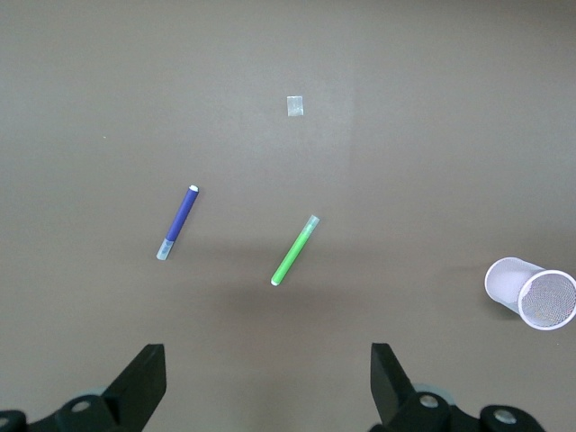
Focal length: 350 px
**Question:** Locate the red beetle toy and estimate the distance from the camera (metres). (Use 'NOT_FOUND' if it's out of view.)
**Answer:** NOT_FOUND

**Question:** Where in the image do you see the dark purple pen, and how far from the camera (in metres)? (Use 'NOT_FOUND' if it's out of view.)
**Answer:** [177, 222], 0.560 m

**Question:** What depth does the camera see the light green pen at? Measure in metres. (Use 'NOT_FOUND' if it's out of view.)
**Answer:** around 0.568 m

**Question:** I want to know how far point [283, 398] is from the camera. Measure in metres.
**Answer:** around 0.616 m

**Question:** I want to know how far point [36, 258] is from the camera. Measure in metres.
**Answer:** around 0.573 m

